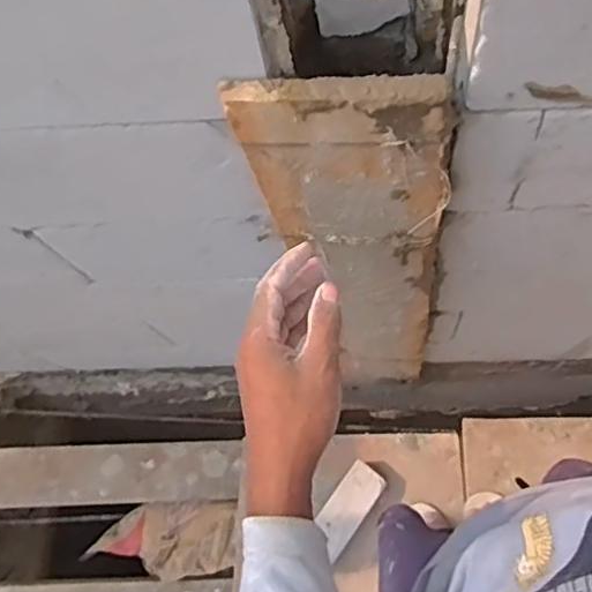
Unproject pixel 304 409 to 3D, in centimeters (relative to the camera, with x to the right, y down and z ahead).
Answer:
(0.9, 7.1, 46.2)

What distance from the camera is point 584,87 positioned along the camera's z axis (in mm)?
480

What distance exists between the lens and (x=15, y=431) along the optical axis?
5.383 feet

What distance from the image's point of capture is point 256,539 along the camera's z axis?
43.9 cm

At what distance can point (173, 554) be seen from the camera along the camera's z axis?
55.69 inches

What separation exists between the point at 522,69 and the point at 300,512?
0.35 meters

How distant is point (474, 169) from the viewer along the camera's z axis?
24.05 inches

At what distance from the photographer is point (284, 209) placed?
66.5 centimetres

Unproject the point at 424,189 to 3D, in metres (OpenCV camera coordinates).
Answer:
(0.122, -0.102, 0.604)

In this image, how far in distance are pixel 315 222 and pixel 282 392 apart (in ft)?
0.84

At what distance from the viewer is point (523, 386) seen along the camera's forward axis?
1848 millimetres

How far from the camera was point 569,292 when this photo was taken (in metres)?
0.98

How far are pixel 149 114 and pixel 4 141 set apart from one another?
0.14 m

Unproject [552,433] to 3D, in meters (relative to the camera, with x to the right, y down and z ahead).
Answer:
(0.540, 0.275, 1.393)

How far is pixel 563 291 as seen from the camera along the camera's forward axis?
0.97 metres
